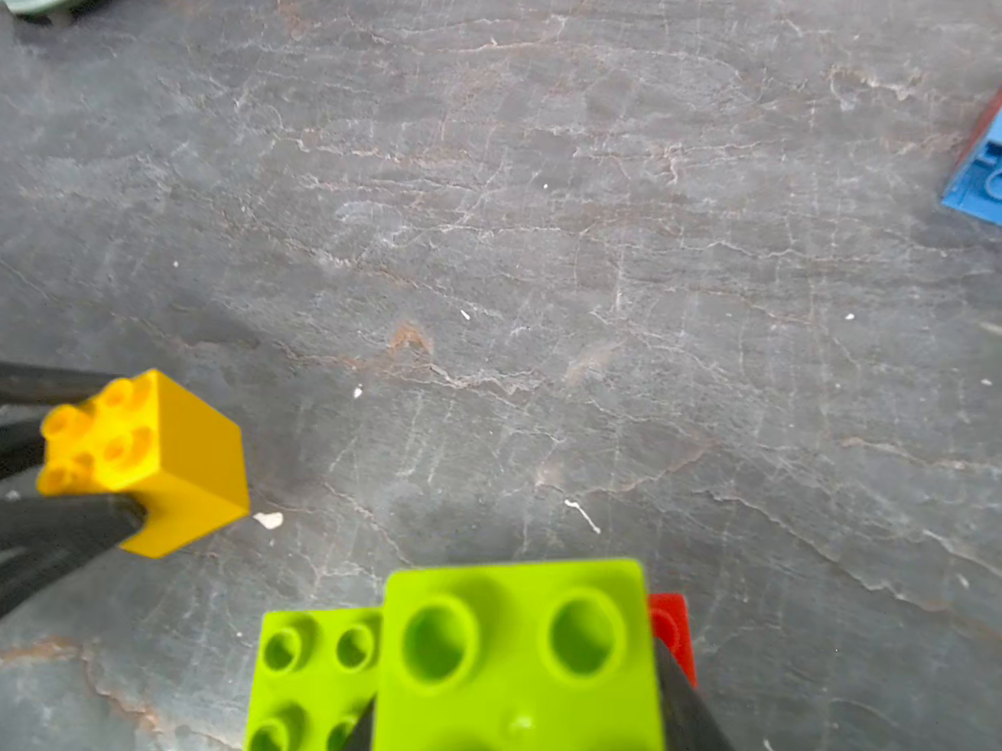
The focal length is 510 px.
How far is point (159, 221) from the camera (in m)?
0.264
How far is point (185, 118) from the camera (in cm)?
29.6
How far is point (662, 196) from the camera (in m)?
0.230
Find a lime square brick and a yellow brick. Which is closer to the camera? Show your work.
Lime square brick: pixel (519, 735), depth: about 6.2 cm
Yellow brick: pixel (142, 442), depth: about 13.5 cm
Compare the depths: 6.2 < 13.5
Closer: lime square brick
